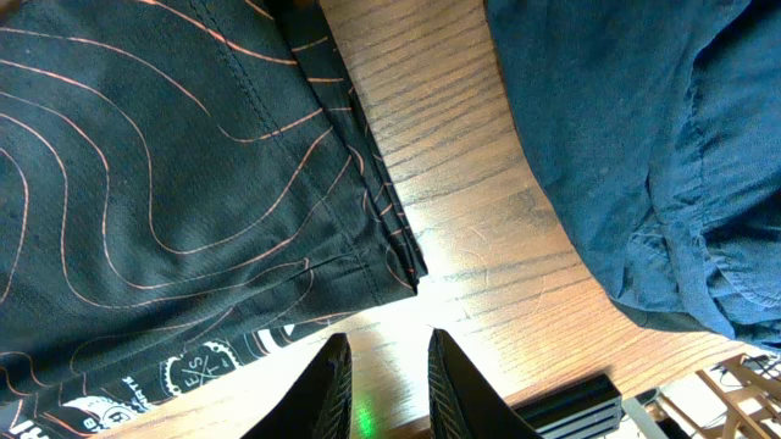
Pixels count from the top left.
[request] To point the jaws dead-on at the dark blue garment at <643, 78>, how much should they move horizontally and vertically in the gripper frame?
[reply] Right by 8.7 cm and up by 5.9 cm
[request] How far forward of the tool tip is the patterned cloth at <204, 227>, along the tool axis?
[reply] 8.0 cm
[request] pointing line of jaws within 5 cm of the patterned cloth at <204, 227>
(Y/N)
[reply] N
